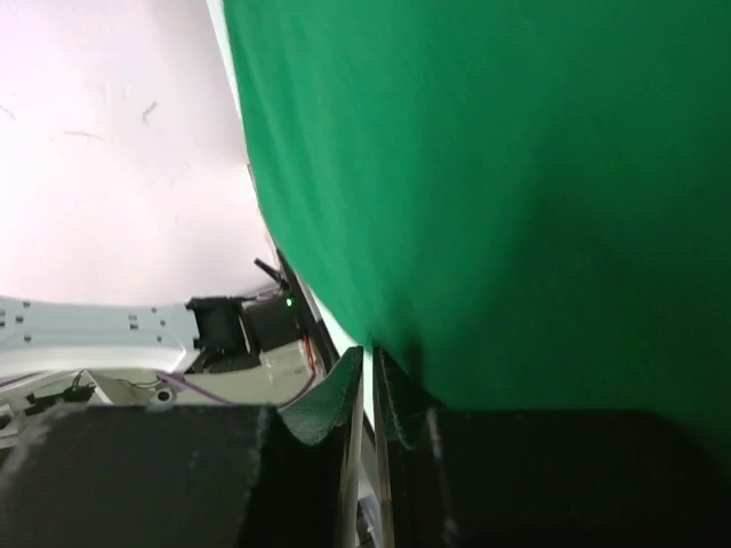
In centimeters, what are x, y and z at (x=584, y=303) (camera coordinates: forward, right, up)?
(7.9, 3.7, -0.3)

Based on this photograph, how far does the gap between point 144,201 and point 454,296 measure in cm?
70.8

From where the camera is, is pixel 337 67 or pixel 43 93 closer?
pixel 337 67

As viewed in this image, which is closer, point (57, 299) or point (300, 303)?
point (300, 303)

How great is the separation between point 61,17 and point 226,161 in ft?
0.863

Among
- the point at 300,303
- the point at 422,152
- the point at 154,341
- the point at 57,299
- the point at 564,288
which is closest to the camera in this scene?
the point at 564,288

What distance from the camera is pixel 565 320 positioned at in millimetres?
85

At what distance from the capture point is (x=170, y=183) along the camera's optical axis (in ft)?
2.294

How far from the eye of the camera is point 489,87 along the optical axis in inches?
3.15

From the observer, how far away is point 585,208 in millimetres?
71

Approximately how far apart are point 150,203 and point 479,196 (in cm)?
72.6

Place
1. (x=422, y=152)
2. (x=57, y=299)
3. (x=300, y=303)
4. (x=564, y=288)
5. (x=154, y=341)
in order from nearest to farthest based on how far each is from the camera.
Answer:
(x=564, y=288), (x=422, y=152), (x=154, y=341), (x=300, y=303), (x=57, y=299)

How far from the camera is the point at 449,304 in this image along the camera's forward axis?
0.399 ft

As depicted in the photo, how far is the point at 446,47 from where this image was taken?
86 millimetres

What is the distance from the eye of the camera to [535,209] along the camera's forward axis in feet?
0.267

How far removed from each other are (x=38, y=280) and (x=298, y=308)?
46.7 cm

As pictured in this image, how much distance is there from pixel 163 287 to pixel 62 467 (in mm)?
865

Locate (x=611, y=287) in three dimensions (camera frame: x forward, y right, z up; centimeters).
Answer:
(7.3, 3.9, 0.0)

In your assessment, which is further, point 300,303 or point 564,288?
point 300,303

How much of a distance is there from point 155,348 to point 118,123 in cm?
35.2

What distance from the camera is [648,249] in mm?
64

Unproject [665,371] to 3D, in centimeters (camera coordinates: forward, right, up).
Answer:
(7.0, 4.5, -1.3)

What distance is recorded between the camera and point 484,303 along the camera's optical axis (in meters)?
0.106
